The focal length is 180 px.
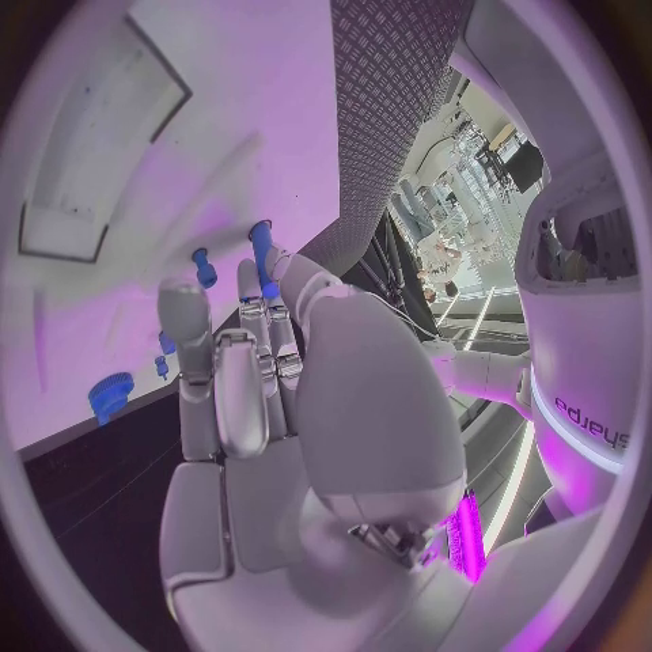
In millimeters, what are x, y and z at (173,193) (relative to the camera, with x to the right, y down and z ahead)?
(-70, -51, 62)

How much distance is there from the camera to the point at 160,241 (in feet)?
0.250

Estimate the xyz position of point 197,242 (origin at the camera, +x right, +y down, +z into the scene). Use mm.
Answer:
(-79, -43, 99)

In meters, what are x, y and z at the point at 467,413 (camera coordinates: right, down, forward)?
(3.025, 1.444, 2.849)

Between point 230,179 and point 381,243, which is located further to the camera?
point 381,243

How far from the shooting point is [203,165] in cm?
6.4

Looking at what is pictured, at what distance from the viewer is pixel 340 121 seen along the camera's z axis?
0.098 metres

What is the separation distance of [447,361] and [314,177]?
444 mm

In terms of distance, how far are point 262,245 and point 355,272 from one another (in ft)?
2.009

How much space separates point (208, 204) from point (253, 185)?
1.20 inches

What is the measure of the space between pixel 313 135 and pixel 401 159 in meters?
0.148

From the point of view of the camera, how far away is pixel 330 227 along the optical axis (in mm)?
244

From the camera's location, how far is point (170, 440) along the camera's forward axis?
0.606m

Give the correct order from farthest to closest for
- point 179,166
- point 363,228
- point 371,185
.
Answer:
point 363,228 → point 371,185 → point 179,166

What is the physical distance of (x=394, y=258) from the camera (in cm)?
66.1

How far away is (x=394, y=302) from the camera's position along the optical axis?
0.676m

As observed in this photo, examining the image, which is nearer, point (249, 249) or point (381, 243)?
point (249, 249)

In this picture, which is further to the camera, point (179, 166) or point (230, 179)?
point (230, 179)

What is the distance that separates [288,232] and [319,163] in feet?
0.230

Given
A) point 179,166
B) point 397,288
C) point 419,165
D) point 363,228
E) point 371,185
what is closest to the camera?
point 179,166

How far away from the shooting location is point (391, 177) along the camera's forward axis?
0.687 feet

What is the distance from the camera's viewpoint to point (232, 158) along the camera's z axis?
0.242 feet

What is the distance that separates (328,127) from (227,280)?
14.0 centimetres
